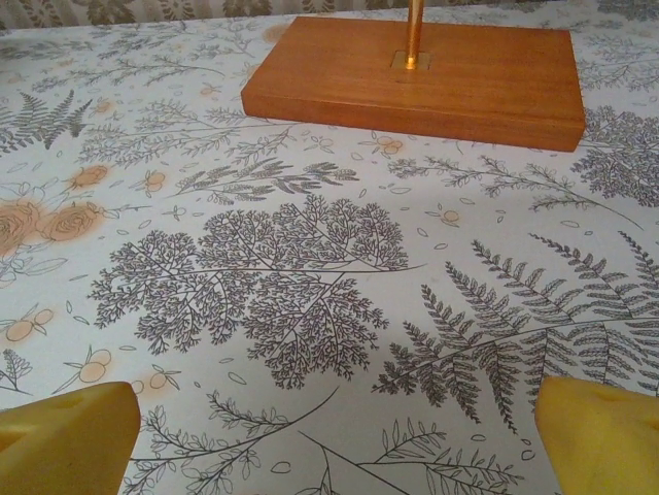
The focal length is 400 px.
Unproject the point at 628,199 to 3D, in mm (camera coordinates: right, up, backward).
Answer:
(157, 25, -211)

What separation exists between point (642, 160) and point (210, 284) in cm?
24.9

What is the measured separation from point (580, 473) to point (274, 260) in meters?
0.150

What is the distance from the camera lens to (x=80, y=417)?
0.074 metres

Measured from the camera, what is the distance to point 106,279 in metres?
0.200

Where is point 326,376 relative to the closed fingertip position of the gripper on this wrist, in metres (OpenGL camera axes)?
(-0.003, -0.017, -0.069)

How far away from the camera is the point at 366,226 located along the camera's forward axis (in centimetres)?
21.1

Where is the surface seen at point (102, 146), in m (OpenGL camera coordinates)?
(-0.156, 0.068, -0.270)

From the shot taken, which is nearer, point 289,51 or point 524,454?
point 524,454

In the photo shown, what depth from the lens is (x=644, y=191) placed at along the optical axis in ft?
0.701

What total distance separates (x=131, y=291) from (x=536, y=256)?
7.76 inches

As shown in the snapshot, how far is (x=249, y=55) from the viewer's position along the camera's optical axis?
33.6 centimetres

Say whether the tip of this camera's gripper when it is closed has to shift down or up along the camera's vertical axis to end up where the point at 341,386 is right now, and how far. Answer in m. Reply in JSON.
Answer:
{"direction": "down", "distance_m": 0.020}

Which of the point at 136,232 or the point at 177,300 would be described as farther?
the point at 136,232

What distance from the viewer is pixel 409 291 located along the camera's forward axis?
7.27 inches

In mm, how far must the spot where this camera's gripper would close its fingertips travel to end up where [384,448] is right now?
66

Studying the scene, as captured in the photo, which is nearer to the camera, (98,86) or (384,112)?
(384,112)

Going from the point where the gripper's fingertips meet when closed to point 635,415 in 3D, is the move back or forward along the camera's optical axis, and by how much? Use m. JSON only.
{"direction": "back", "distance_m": 0.023}

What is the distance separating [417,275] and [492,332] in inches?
1.62

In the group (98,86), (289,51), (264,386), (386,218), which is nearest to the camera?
(264,386)

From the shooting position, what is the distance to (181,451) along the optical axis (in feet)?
0.487

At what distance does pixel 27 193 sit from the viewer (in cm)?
24.5

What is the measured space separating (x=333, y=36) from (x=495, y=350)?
25.8cm

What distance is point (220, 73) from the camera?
12.60 inches

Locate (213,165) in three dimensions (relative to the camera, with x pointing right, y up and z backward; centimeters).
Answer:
(-7.4, 5.1, -24.9)

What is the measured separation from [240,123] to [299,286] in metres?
0.142

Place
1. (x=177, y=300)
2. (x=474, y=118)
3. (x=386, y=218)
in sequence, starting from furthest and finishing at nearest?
1. (x=474, y=118)
2. (x=386, y=218)
3. (x=177, y=300)
